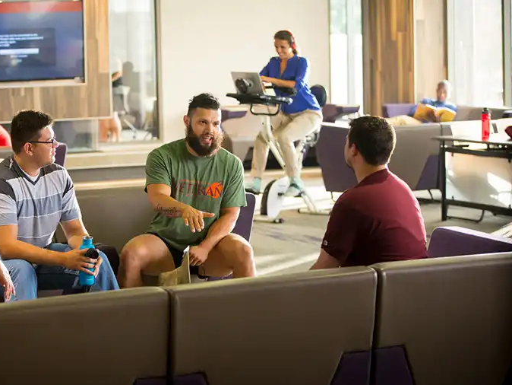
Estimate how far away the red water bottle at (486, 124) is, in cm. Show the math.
Edge pixels: (485, 107), (485, 141)
True span: about 25.3 cm
Span in pixels = 141 - 107 = 34 px
Focal length: about 980 px
Distance from the camera = focal length * true span / span in pixels = 980 * 25.3 / 34 = 729.2 cm
